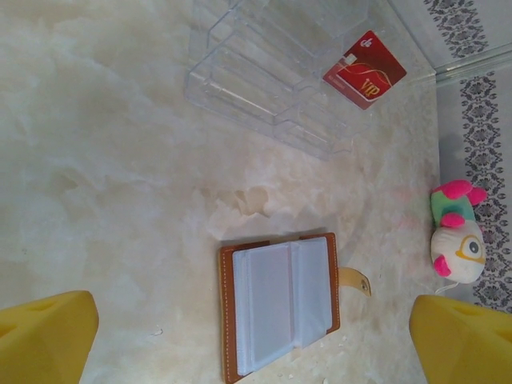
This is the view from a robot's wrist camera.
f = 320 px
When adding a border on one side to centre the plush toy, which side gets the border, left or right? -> right
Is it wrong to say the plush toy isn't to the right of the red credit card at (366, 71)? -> yes
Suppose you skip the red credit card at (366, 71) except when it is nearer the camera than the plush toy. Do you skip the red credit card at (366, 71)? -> no
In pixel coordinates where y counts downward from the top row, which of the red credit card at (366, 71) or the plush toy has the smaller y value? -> the red credit card
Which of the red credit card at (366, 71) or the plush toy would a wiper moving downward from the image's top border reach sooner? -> the red credit card
